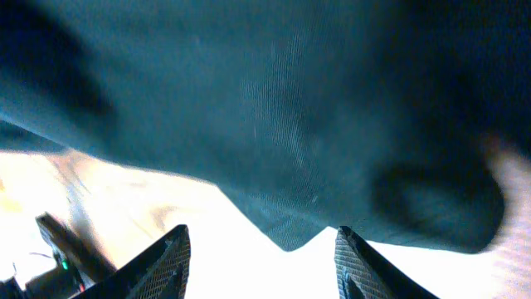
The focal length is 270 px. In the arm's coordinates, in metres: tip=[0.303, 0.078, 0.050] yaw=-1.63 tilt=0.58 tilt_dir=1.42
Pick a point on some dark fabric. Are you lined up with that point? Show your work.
Dark fabric: pixel (318, 103)
Spot straight below the gripper: (320, 185)
Offset right in the picture ≈ -0.004 m
Offset up in the picture ≈ 0.041 m
Picture right, in the arm's axes = (cos(yaw), sin(yaw)) = (cos(-1.63), sin(-1.63)) = (-0.059, -0.998)
Picture up, in the arm's axes = (-sin(yaw), cos(yaw)) = (0.998, -0.059)
Move = offset right · picture right + offset up · picture up = -0.004 · (-0.059, -0.998) + 0.041 · (0.998, -0.059) = (0.041, 0.002) m
Target = tip + move = (0.303, 0.078) + (0.041, 0.002) = (0.344, 0.080) m
Distance to move = √(0.041² + 0.002²) = 0.041 m
Lined up (within 0.02 m)? 0.041 ≥ 0.02, so no
